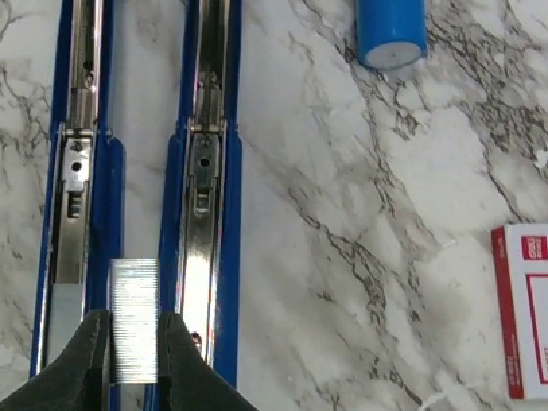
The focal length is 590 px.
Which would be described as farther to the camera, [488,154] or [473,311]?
[488,154]

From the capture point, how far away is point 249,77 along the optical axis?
0.895ft

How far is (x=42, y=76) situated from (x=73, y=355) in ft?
0.635

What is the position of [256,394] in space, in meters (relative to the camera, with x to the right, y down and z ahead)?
(-0.007, 0.075, 0.230)

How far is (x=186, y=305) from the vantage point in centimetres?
21.1

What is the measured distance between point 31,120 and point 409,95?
0.170 m

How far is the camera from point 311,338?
0.788 ft

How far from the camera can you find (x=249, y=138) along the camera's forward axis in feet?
0.865

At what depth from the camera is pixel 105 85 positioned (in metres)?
0.236

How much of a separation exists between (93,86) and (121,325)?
12.4cm

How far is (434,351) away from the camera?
245 mm

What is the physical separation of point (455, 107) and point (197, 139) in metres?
0.120

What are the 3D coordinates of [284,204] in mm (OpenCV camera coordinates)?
(4, 0, 256)

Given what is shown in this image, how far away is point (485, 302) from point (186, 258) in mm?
125

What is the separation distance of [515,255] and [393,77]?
0.093 m

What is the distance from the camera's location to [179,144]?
229 mm

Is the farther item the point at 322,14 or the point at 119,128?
the point at 322,14

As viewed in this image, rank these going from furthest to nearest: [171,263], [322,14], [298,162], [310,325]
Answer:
[322,14]
[298,162]
[310,325]
[171,263]

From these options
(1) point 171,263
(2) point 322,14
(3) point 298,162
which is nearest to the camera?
(1) point 171,263

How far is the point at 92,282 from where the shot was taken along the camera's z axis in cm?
21.5

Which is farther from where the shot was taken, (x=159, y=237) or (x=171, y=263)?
(x=159, y=237)

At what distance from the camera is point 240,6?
252 millimetres

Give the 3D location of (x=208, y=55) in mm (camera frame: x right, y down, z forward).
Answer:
(-28, -61, 242)
